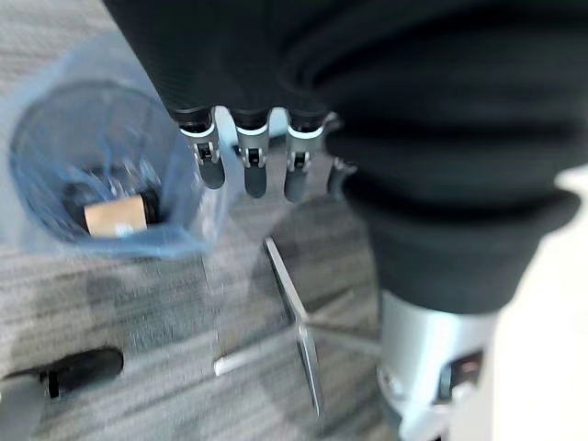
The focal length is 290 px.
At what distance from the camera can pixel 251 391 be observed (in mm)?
622

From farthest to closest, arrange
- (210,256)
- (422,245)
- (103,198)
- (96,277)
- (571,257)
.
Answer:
(210,256) > (96,277) > (103,198) > (571,257) > (422,245)

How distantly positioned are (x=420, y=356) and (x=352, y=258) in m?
0.767

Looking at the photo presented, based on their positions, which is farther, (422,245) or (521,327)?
(521,327)

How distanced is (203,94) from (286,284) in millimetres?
576

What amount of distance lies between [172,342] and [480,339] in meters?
0.606

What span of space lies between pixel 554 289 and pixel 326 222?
640 millimetres

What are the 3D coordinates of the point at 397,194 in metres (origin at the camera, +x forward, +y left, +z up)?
(0.061, -0.021, 0.009)

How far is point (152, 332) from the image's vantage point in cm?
55.0

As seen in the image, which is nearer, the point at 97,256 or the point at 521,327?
the point at 521,327

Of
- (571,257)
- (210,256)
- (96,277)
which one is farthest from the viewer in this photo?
(210,256)

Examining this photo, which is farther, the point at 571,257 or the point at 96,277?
the point at 96,277

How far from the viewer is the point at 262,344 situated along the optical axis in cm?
64.3

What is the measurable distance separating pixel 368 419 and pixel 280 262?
1.667 ft

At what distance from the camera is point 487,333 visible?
64mm

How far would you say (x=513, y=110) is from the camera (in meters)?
0.046

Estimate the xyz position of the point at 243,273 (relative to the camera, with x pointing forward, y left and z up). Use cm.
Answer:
(64.3, 12.7, -8.1)

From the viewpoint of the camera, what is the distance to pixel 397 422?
76 mm

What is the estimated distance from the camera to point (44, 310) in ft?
1.573

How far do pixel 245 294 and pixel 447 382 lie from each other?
1.982 ft

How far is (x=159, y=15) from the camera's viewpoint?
0.198 feet

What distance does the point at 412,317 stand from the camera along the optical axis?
6.4 centimetres

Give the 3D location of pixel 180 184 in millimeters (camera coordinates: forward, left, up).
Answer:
(459, 191, 85)
